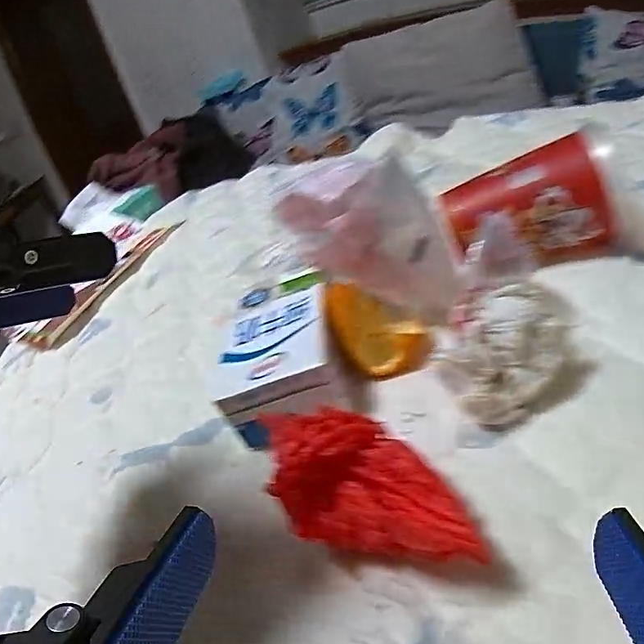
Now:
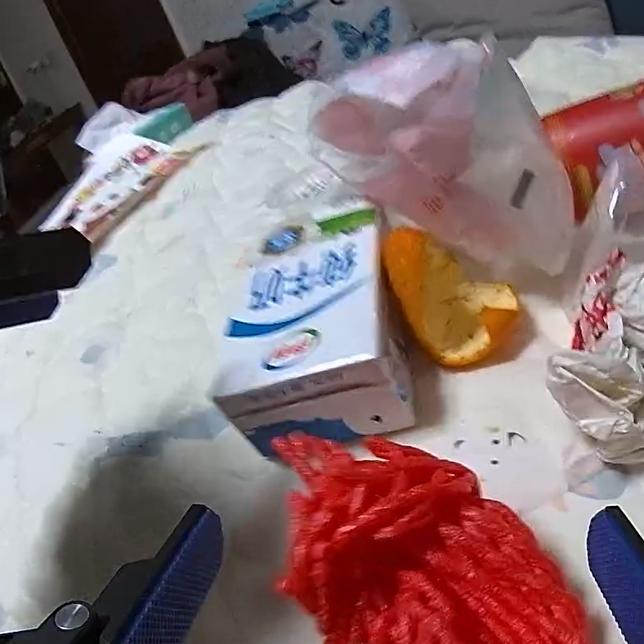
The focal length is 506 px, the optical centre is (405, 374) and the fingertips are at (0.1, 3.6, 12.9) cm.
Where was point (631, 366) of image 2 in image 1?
[481, 353]
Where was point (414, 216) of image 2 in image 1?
[346, 275]
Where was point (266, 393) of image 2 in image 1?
[251, 395]
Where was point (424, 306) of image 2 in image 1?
[358, 337]
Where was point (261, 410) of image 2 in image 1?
[248, 408]
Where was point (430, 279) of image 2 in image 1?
[362, 319]
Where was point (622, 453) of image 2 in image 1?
[490, 416]
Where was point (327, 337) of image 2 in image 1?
[292, 355]
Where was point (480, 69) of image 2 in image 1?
[385, 172]
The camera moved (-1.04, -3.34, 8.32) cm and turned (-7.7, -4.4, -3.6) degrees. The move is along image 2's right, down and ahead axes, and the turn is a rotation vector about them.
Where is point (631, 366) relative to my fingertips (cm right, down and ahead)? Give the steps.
Match in image 1: (481, 353)
Lens distortion: too large to triangulate
Depth ≈ 13.1 cm
Right of the camera ≈ 6.3 cm
Down from the camera ≈ -0.2 cm
Offset = (right, down, depth) - fingertips = (6.3, -0.2, 13.1) - (0.1, 3.6, 12.9) = (6.2, -3.8, 0.2) cm
If I closed now, would that point be between the fingertips? no
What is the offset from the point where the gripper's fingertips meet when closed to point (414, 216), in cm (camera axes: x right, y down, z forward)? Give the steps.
Match in image 1: (346, 275)
Lens distortion: small
Without the rotation = (346, 275) rotated by (7.7, 4.4, 3.6) degrees = (392, 200)
Disparity in x = 392 - 414 = -22 px
Pixels from centre = 392 - 405 = -13 px
Depth = (focal length · move right - pixels from centre · move ahead) / disparity = (506 · (-1.04) - (-13) · 8.32) / (-22) = (-526.24 - (-108.16)) / (-22) = -418.08 / (-22) = 19.0 cm
Right of the camera ≈ 0.4 cm
Down from the camera ≈ -6.1 cm
Offset = (right, down, depth) - fingertips = (0.4, -6.1, 19.0) - (0.1, 3.6, 12.9) = (0.3, -9.7, 6.1) cm
If I closed now, would that point be between the fingertips? no
